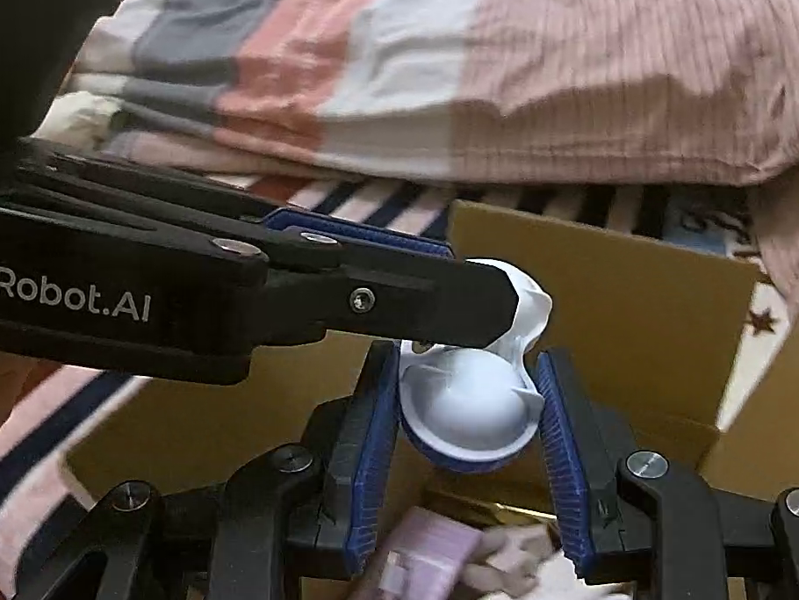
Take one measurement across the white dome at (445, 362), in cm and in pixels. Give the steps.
True size: about 2.7 cm
Edges: (400, 359), (526, 368)
Size in pixels = sqrt((526 - 400)^2 + (368 - 359)^2) = 126 px
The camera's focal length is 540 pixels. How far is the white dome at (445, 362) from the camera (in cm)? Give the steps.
Depth = focal length * true size / size in pixels = 540 * 2.7 / 126 = 11.6 cm
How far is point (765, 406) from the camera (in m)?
0.155
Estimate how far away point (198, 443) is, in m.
0.144
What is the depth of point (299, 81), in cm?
62.8
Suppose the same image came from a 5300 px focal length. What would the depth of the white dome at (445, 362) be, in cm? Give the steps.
Depth = focal length * true size / size in pixels = 5300 * 2.7 / 126 = 113.6 cm
